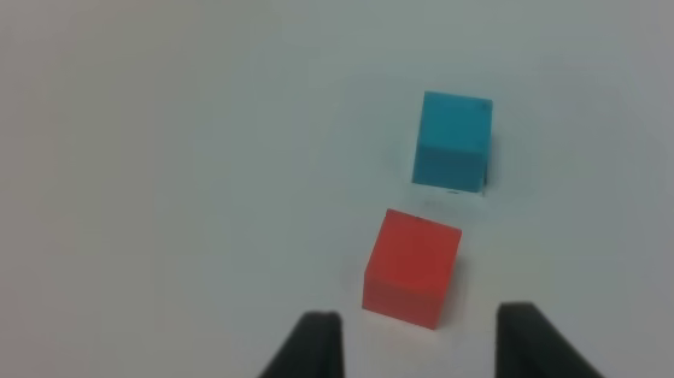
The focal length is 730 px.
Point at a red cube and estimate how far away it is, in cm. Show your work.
Pixel: (411, 269)
Edges: (396, 318), (425, 219)
Size in the image = √((425 − 396)² + (318 − 219)²) = 103 px
Physical size ≈ 5.4 cm
Depth = focal length × physical size / size in the image = 730 × 5.4 / 103 = 38.3 cm
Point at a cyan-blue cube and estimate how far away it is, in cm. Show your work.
Pixel: (452, 141)
Edges: (448, 188), (461, 96)
Size in the image = √((461 − 448)² + (188 − 96)²) = 93 px
Physical size ≈ 5.5 cm
Depth = focal length × physical size / size in the image = 730 × 5.5 / 93 = 43.2 cm
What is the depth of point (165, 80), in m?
0.472
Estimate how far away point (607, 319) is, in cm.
39.5
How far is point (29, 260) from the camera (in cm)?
38.7
